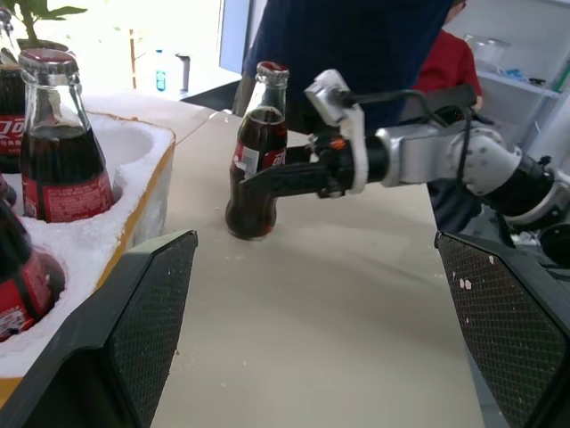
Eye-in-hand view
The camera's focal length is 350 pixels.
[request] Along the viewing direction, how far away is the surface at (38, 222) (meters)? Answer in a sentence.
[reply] Relative to the camera, the surface at (38, 222) sits at a depth of 0.208 meters.
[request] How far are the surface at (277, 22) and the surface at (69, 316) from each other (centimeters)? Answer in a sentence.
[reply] A straight line from the surface at (277, 22) to the surface at (69, 316) would be 86.1 centimeters long.
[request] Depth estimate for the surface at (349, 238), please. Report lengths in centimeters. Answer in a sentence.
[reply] The distance from the camera to the surface at (349, 238) is 41.4 centimeters.
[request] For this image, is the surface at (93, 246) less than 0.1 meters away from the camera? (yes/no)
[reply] No
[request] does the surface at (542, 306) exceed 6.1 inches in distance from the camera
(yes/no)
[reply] No
